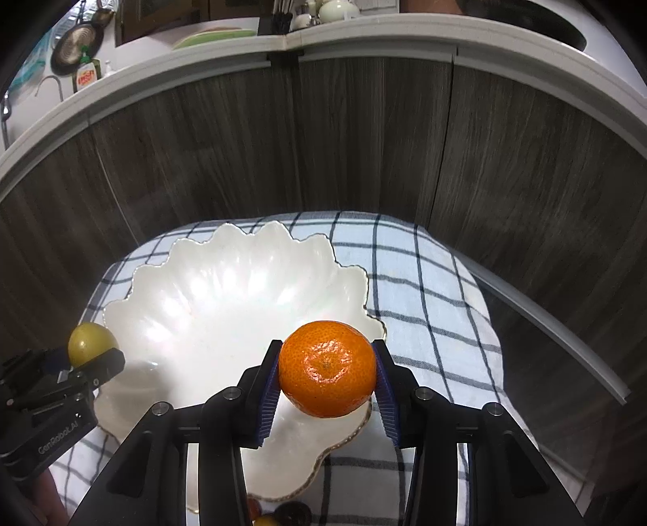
sensor-to-point (341, 339) distance (millimeters) = 98
the orange at (327, 368) z-depth (millimeters) = 90
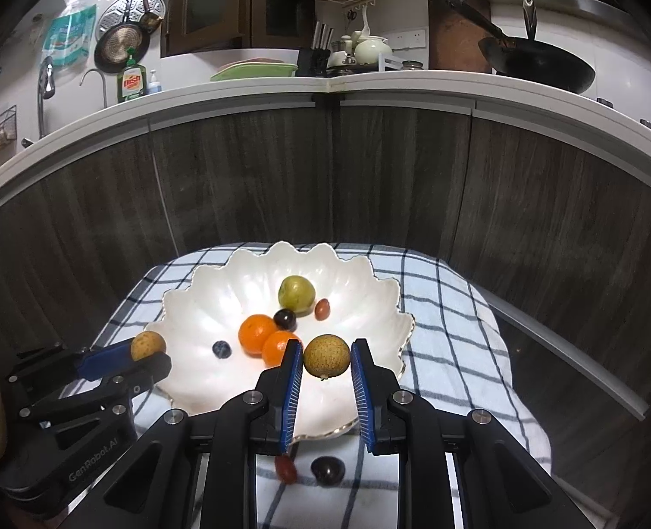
sensor-to-blueberry at (221, 349) distance (millimeters) = 277
point (322, 272) z-depth (millimeters) = 364
